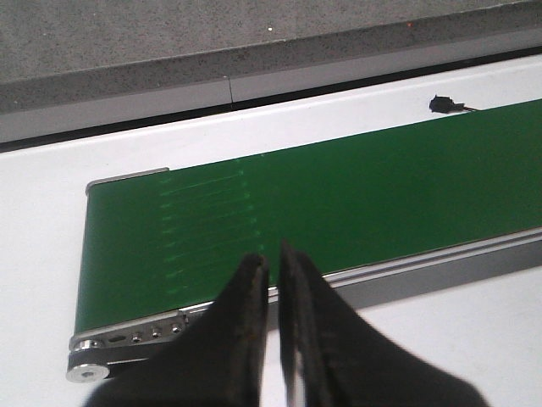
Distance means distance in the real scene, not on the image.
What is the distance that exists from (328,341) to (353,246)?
272mm

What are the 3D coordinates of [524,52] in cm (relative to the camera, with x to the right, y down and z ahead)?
(38.6, -20.1, 64.0)

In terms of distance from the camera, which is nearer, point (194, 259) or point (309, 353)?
point (309, 353)

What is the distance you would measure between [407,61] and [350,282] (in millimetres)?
389

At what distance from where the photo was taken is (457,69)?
624 millimetres

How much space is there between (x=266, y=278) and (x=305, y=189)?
0.890 ft

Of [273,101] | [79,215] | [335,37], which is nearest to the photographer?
[79,215]

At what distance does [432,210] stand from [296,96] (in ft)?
0.981

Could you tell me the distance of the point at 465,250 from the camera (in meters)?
0.337

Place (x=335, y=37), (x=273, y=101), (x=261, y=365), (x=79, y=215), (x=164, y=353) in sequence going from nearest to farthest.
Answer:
(x=164, y=353) → (x=261, y=365) → (x=79, y=215) → (x=335, y=37) → (x=273, y=101)

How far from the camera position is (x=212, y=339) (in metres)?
0.073

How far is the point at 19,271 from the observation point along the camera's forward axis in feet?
1.364

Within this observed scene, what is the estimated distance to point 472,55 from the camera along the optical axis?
2.028ft

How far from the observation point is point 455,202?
0.362m

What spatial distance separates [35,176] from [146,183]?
0.202 metres

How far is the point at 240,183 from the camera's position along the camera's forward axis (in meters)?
0.393

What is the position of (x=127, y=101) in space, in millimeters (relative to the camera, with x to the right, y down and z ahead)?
(-186, -108, 539)

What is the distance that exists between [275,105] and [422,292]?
325 mm

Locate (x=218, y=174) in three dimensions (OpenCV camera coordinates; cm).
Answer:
(-5.2, -1.0, 40.2)

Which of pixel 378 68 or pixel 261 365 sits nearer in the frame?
pixel 261 365

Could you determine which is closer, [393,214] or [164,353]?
[164,353]

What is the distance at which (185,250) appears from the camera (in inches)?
13.54

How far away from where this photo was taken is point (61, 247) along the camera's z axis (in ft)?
1.423
